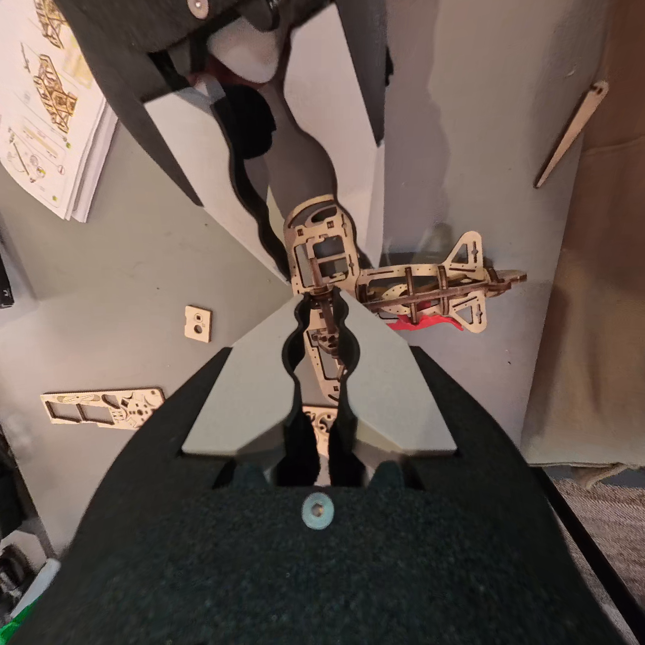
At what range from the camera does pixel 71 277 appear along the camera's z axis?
0.256 metres

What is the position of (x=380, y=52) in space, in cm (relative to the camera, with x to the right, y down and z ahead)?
(1.8, -8.5, 8.5)

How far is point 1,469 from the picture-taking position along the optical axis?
0.362 meters

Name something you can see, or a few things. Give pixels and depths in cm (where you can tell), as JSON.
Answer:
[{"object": "grey table", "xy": [122, 272], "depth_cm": 24.2}, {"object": "instruction booklet", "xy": [45, 104], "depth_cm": 19.6}, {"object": "red band", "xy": [430, 323]}]

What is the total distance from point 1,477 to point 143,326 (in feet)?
1.129

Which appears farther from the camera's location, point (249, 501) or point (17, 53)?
point (17, 53)

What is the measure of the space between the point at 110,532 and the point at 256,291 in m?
0.182

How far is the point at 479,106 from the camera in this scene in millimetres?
156

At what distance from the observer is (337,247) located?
17.0cm

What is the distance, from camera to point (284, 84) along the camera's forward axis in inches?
3.66

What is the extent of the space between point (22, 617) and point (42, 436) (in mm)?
180

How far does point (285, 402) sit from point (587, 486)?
33.6 centimetres

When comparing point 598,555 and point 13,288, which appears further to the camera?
point 598,555

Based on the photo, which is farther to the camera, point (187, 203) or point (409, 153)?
point (187, 203)

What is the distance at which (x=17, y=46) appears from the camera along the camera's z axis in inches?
7.75

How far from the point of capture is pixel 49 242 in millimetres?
249

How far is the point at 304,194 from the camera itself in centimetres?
19.1

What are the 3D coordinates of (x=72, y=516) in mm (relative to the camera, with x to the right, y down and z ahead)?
(-345, 268, 373)
